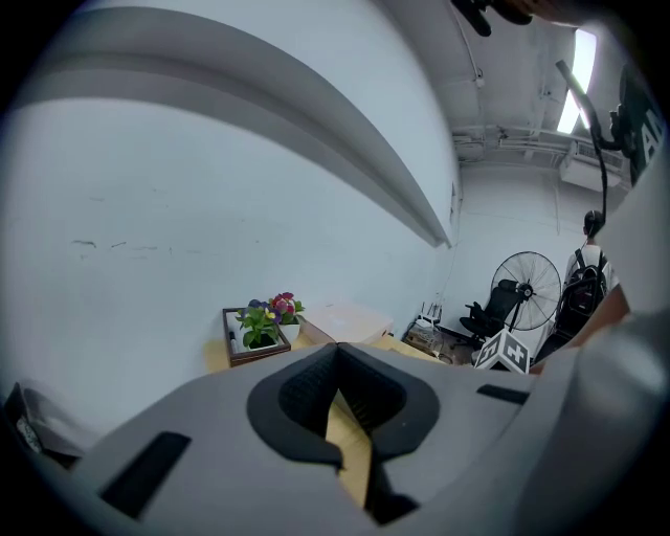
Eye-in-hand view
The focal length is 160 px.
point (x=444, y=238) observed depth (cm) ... 178.5
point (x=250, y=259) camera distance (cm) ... 41.1
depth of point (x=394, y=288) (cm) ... 113.9
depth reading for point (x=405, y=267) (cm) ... 122.2
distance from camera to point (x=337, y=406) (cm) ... 26.9
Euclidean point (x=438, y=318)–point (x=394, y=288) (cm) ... 122.6
